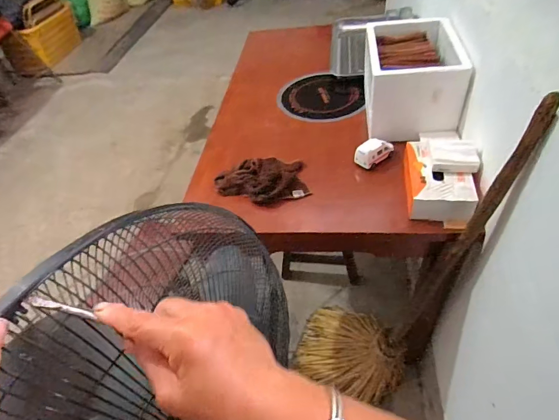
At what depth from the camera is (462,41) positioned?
2.898 feet

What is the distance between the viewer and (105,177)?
83.03 inches

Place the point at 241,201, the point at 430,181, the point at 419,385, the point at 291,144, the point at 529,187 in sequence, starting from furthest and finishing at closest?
the point at 419,385, the point at 291,144, the point at 241,201, the point at 430,181, the point at 529,187

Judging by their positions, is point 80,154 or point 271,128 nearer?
point 271,128

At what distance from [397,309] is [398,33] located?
87.3cm

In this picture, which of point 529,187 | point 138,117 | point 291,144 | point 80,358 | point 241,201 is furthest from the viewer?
point 138,117

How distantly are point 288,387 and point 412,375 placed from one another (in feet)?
3.508

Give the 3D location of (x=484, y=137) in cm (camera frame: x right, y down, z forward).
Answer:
(44.0, -15.5, 80.6)

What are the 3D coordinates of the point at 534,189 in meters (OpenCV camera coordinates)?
(0.400, -0.033, 0.588)

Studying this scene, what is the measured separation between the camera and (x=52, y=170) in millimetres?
2208

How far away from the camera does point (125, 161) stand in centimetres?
218.3

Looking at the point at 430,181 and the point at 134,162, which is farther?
the point at 134,162

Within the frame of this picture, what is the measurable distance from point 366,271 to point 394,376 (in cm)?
36.0

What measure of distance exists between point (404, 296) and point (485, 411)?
0.542 metres

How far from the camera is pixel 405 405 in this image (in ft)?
3.819

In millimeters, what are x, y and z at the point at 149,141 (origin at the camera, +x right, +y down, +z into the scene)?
(-800, -420, 2298)

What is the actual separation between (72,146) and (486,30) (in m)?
2.323

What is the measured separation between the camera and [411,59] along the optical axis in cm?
97.6

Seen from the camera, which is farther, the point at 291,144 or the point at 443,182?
the point at 291,144

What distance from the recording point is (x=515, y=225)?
647 mm

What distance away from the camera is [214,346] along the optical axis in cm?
24.1

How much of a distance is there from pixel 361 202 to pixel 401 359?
2.001ft

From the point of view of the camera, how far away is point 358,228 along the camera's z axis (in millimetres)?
808
